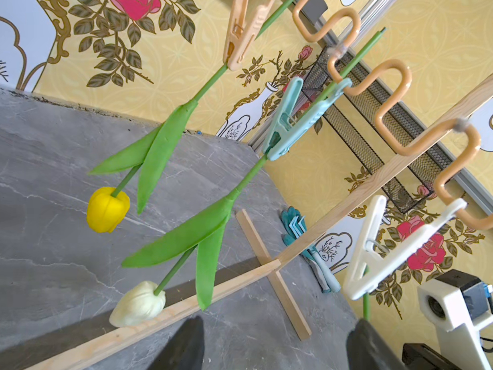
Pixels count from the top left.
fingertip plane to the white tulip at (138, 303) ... 108 mm.
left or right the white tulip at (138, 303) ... Left.
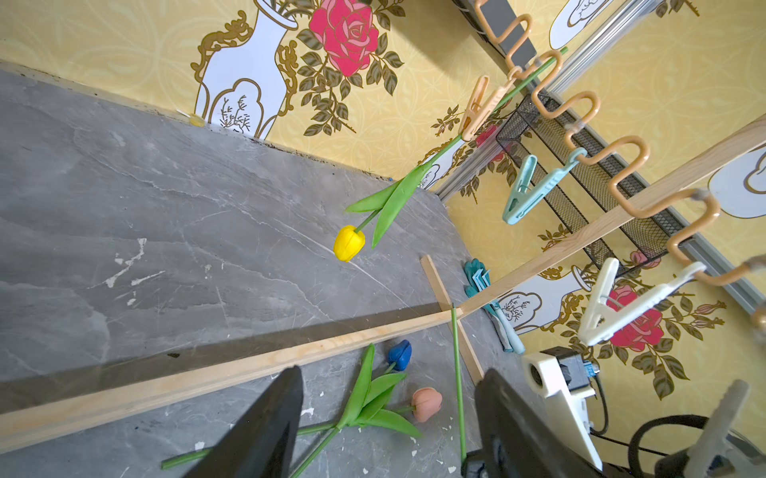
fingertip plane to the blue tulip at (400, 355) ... 214 mm.
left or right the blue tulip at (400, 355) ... Right.
